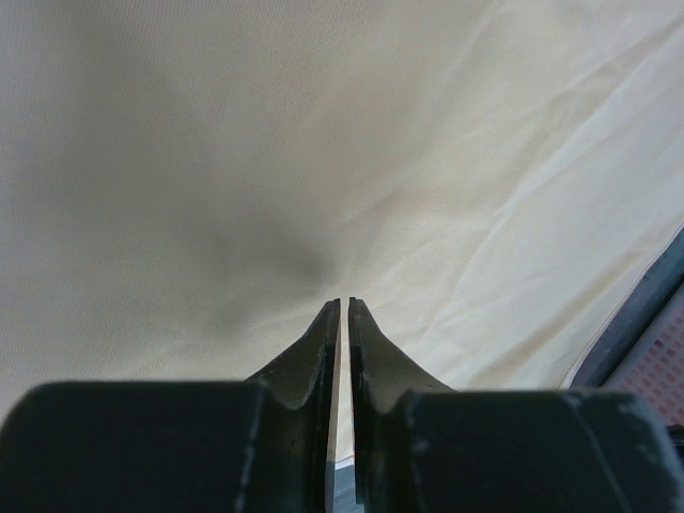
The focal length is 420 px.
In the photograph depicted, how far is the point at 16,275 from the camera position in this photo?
0.099 m

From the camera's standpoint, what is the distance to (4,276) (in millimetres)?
98

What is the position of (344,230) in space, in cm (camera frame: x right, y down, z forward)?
(-0.1, -1.0, 14.8)

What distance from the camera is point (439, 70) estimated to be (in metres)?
0.134

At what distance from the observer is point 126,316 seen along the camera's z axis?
120 mm

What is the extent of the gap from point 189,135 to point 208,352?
0.246 feet

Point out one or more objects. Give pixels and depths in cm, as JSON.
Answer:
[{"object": "napkin", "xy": [267, 139], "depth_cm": 11.5}]

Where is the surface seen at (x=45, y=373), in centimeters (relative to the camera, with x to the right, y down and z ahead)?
(-8.5, 3.2, 11.6)

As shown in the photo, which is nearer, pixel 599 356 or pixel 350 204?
pixel 350 204

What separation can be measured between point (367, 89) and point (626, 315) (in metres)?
0.403

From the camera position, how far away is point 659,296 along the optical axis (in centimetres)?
43.5

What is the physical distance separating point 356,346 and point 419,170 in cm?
7.5

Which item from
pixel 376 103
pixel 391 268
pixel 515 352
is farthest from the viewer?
pixel 515 352

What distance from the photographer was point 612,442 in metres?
0.032

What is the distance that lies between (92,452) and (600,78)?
0.722 ft

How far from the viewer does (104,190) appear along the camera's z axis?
0.100 metres

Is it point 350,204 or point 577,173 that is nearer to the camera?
point 350,204

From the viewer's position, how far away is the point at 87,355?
0.393 feet
